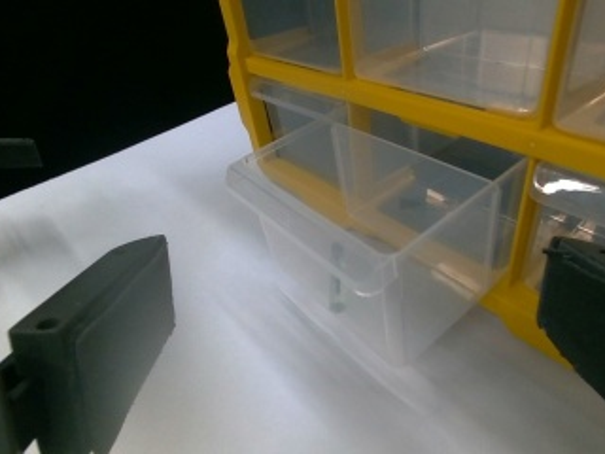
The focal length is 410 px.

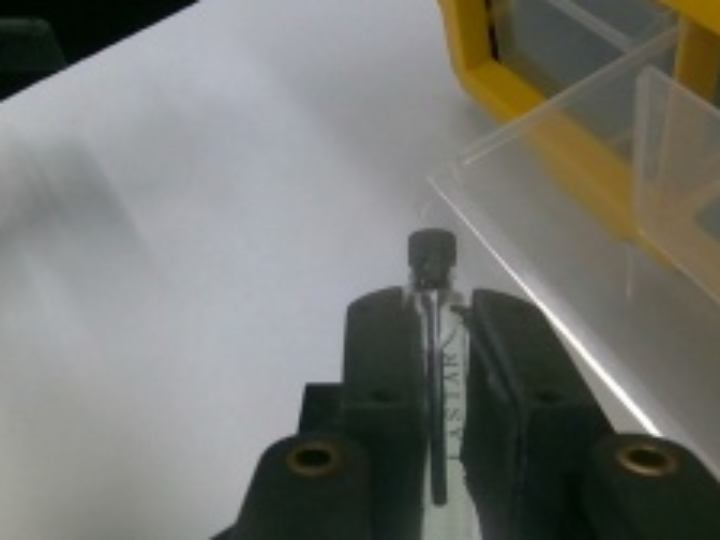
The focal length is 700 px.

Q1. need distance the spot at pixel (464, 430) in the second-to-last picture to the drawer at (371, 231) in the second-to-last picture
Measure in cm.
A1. 13.7 centimetres

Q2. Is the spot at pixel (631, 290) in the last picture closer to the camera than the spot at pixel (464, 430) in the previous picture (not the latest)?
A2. nope

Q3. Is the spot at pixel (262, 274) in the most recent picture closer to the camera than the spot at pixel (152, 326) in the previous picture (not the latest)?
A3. nope

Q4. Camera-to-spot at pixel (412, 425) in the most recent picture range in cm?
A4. 6.8 centimetres

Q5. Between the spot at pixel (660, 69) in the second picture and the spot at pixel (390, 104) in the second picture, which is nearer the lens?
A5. the spot at pixel (660, 69) in the second picture

